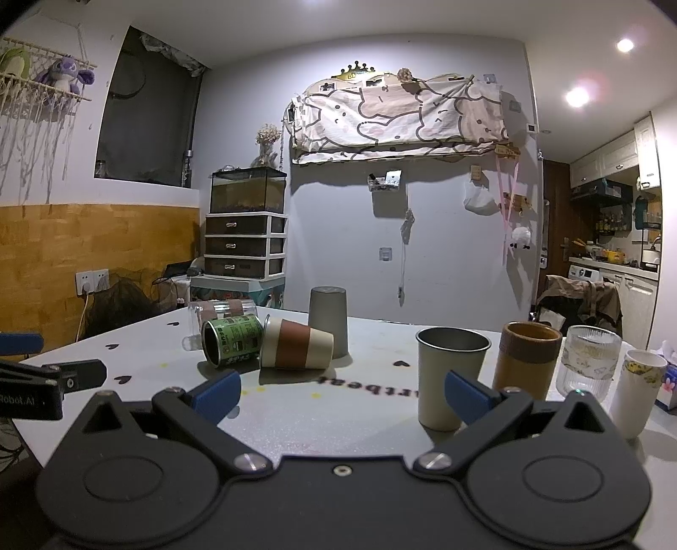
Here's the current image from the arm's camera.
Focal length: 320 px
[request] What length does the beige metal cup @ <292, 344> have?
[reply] 10.3 centimetres
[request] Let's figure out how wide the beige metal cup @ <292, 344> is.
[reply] 6.8 centimetres
